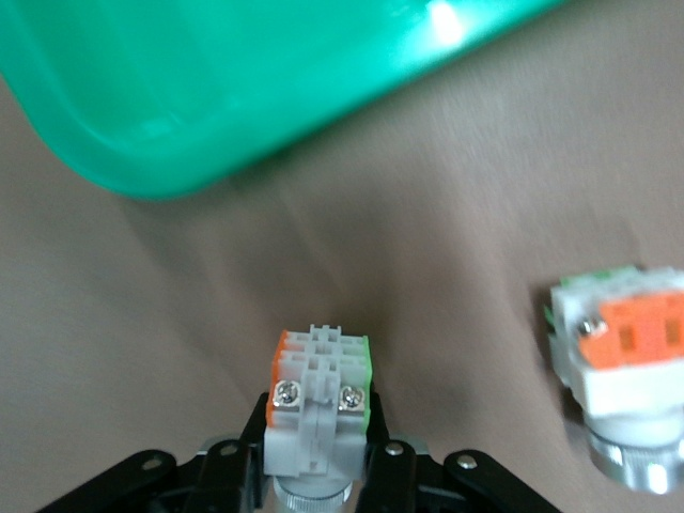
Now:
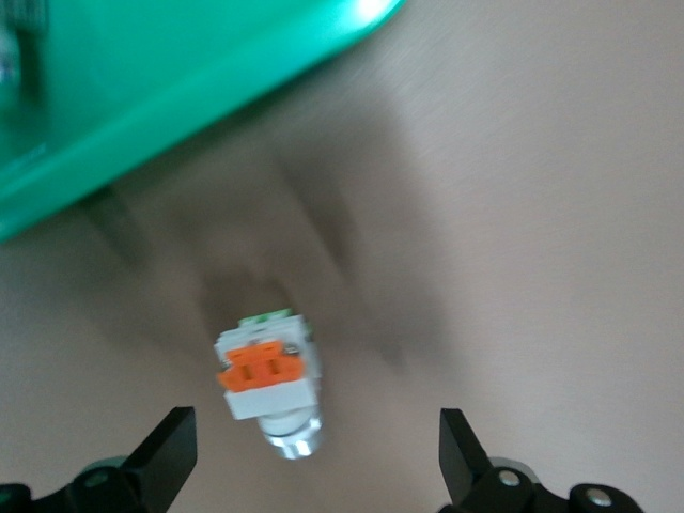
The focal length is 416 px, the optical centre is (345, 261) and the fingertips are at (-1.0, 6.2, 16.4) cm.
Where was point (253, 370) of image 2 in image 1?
[640, 336]
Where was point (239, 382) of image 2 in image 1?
[613, 352]
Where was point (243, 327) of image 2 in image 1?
[577, 283]
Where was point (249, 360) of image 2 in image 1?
[636, 319]
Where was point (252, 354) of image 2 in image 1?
[643, 309]
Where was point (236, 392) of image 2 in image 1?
[600, 370]
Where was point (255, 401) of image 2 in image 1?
[627, 387]
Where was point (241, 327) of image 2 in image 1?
[573, 283]
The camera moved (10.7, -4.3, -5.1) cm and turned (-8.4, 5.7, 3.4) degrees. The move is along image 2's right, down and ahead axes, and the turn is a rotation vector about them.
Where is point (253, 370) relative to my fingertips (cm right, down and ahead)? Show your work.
Match in image 1: (640, 336)
Lens distortion: small
With the camera's turn undone = (640, 336) rotated by (8.4, -5.7, -3.4) degrees = (581, 256)
Parallax in x = 581 - 253 = 328 px
Pixels from centre = 581 - 345 = 236 px
Depth = (focal length * move right - pixels from centre * move ahead) / parallax = (416 * 10.7 - 236 * (-5.1)) / 328 = (4451.2 - (-1203.6)) / 328 = 5654.8 / 328 = 17.2 cm
Right of the camera = (x - centre x) * depth / focal length = (253 - 345) * 17.2 / 416 = -3.8 cm
Down from the camera = (y - centre y) * depth / focal length = (370 - 261) * 17.2 / 416 = 4.5 cm
Offset = (right, down, depth) - fingertips = (-3.8, 4.5, 17.2) - (-1.0, 6.2, 16.4) = (-2.8, -1.7, 0.8) cm
If I closed now, would that point be between the fingertips? maybe
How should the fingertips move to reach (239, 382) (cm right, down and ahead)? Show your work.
Match in image 1: (613, 352)
Lens distortion: small
With the camera's turn undone = (613, 352) rotated by (8.4, -5.7, -3.4) degrees = (557, 273)
Parallax in x = 557 - 239 = 318 px
Pixels from centre = 557 - 345 = 212 px
Depth = (focal length * move right - pixels from centre * move ahead) / parallax = (416 * 10.7 - 212 * (-5.1)) / 318 = (4451.2 - (-1081.2)) / 318 = 5532.4 / 318 = 17.4 cm
Right of the camera = (x - centre x) * depth / focal length = (239 - 345) * 17.4 / 416 = -4.4 cm
Down from the camera = (y - centre y) * depth / focal length = (382 - 261) * 17.4 / 416 = 5.1 cm
Offset = (right, down, depth) - fingertips = (-4.4, 5.1, 17.4) - (-1.0, 6.2, 16.4) = (-3.4, -1.1, 1.0) cm
If I closed now, would that point be between the fingertips? maybe
